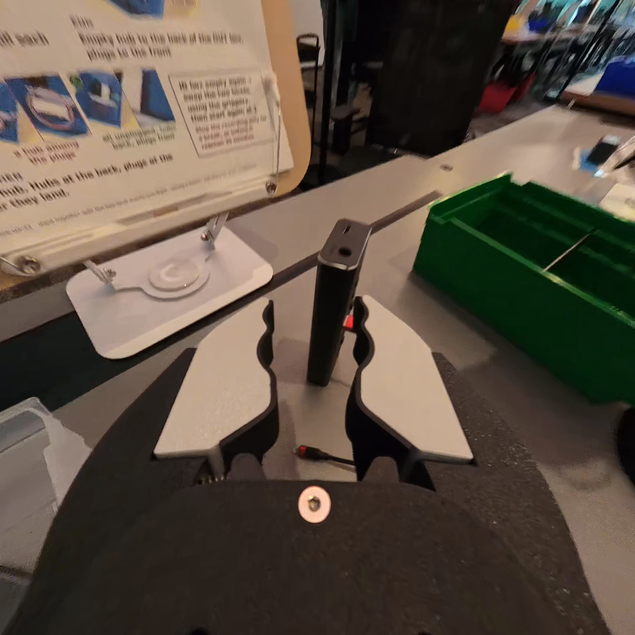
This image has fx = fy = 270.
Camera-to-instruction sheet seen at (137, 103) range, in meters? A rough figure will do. 0.19
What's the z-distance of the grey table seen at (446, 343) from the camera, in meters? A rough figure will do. 0.33
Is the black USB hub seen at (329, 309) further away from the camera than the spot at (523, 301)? no
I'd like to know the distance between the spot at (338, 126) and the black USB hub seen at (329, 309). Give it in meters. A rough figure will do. 2.58
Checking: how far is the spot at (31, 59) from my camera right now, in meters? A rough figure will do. 0.15
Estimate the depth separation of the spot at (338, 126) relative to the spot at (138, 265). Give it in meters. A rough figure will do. 1.85
